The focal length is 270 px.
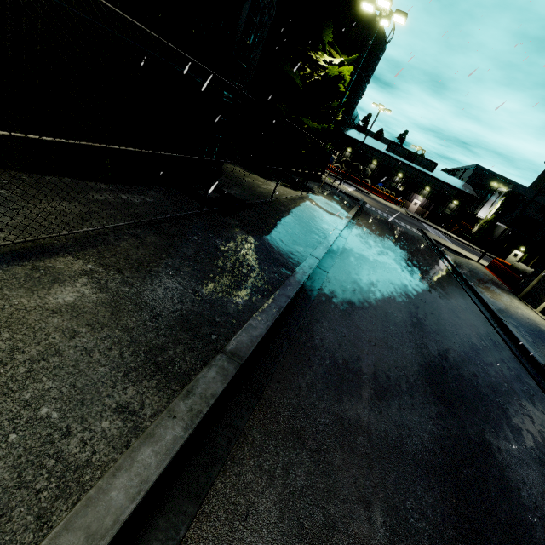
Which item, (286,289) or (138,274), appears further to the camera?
(286,289)

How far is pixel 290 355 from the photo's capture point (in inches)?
172

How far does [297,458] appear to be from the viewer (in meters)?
3.00

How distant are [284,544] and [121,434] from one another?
1778 millimetres

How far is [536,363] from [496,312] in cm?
361

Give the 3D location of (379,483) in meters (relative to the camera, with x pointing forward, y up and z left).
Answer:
(3.16, -2.45, -1.24)

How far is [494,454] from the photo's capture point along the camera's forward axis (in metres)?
4.43

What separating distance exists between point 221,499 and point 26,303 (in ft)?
9.64

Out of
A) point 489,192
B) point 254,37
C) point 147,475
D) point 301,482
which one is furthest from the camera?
point 489,192

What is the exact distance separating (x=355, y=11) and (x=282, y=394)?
64.0ft

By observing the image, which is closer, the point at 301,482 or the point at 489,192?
the point at 301,482

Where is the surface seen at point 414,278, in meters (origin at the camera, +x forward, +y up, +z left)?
(11.81, -0.28, -6.15)

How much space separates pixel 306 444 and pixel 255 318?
1.82 meters

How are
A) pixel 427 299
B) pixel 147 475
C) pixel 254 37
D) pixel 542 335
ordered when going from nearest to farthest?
pixel 147 475
pixel 254 37
pixel 427 299
pixel 542 335

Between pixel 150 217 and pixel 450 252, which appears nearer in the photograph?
pixel 150 217

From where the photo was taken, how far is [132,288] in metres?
4.03

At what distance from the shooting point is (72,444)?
244 cm

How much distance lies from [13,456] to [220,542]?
1809mm

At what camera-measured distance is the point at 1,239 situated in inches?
145

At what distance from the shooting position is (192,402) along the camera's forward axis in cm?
272

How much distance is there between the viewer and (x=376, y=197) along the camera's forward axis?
49750 millimetres

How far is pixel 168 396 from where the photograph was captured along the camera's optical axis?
125 inches

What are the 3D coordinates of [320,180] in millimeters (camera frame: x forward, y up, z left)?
(30031, 10089, -5302)
